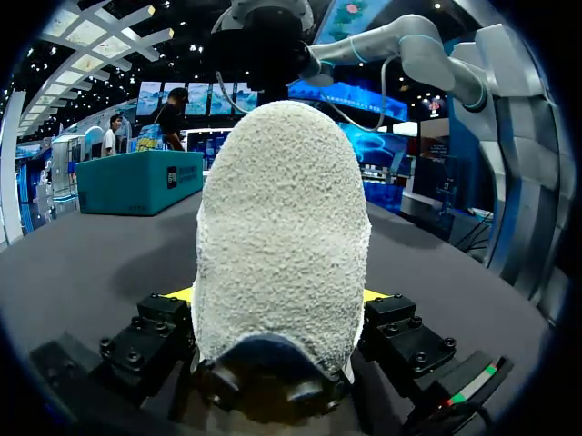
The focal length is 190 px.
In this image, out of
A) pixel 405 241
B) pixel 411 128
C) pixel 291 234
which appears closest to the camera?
pixel 291 234

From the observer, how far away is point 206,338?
5.6 cm

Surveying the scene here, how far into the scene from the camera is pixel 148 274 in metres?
0.16

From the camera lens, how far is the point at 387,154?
2317mm

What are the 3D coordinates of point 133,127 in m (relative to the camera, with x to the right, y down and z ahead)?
(-4.171, -2.481, 3.617)

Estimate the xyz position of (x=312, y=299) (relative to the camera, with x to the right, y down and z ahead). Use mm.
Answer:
(9, 26, 56)

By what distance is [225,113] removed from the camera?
4.41m

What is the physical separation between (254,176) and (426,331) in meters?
0.09

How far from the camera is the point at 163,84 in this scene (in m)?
3.48

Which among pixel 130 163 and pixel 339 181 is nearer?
pixel 339 181

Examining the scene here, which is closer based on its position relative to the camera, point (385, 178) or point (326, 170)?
point (326, 170)

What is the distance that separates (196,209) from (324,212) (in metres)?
0.42

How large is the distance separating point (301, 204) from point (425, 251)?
0.30m

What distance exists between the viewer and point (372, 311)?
6.9cm

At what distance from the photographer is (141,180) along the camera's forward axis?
1.024 feet

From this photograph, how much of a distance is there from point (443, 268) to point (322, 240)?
0.26m

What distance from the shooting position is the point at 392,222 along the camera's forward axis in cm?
39.8

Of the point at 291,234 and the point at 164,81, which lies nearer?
the point at 291,234

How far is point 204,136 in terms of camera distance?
4490 mm

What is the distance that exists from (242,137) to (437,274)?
0.27m

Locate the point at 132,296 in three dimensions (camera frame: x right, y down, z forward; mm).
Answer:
(-139, 72, 123)

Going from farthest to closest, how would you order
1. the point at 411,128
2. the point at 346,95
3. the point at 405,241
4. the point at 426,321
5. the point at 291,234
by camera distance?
the point at 411,128
the point at 346,95
the point at 405,241
the point at 426,321
the point at 291,234

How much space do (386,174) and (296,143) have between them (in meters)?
2.91
